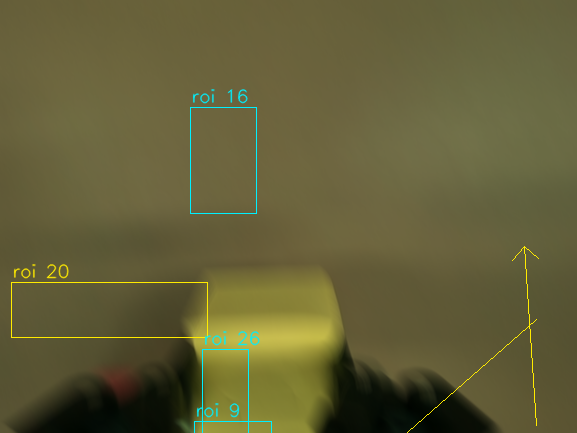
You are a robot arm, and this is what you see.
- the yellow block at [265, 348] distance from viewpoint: 13.0 centimetres
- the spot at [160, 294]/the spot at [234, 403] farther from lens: The spot at [160, 294]
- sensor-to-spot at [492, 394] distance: 25.6 centimetres
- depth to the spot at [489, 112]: 24.1 centimetres
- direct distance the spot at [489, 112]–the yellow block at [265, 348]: 22.1 centimetres
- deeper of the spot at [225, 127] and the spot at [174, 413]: The spot at [225, 127]
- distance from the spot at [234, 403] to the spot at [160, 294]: 15.3 centimetres
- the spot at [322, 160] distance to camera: 24.9 centimetres
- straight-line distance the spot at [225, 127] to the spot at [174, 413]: 19.8 centimetres
